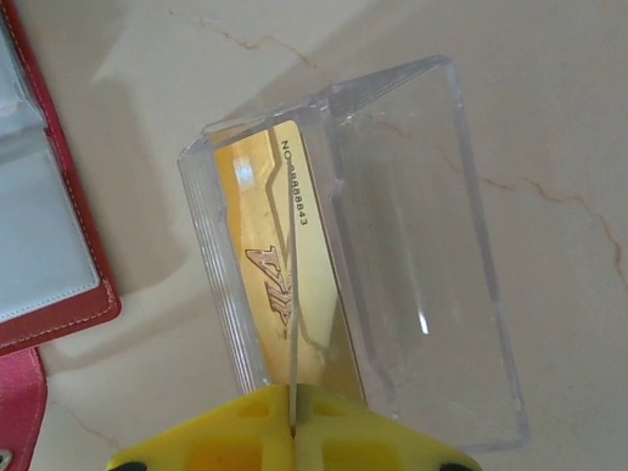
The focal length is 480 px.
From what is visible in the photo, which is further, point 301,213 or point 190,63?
point 190,63

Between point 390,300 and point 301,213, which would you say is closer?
point 301,213

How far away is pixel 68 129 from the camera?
17.3 cm

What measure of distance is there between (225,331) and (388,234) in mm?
72

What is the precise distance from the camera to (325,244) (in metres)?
0.13

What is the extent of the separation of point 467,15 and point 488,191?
6.5cm

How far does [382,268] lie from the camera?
183mm

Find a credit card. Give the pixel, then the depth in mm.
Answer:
[317, 276], 137 mm

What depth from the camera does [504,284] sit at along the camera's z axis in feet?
0.61

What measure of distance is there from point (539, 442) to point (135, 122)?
20.0 centimetres

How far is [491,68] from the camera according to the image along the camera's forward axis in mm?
178

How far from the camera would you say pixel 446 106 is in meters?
0.18

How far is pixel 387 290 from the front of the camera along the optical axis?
0.18m

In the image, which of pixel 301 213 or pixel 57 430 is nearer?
pixel 301 213

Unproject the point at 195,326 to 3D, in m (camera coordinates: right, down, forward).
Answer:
(-0.046, 0.035, 0.181)

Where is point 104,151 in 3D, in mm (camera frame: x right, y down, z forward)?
(-78, -31, 174)

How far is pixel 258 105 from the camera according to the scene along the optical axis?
17.5 centimetres

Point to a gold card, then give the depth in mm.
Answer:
[253, 228], 147 mm

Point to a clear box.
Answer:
(422, 253)

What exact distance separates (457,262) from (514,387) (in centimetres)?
5.5
